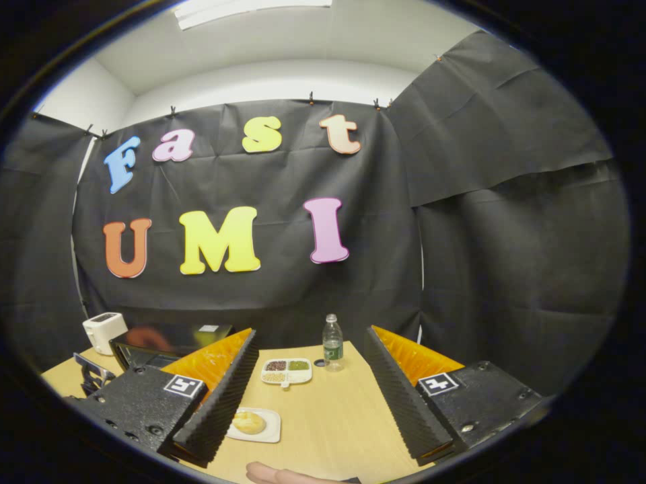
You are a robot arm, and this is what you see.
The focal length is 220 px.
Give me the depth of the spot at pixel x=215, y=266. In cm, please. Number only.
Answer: 80.6
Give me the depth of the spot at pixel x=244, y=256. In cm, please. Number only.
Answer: 83.9
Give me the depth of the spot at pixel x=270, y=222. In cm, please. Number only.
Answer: 88.1
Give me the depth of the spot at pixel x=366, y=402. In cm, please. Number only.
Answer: 39.4
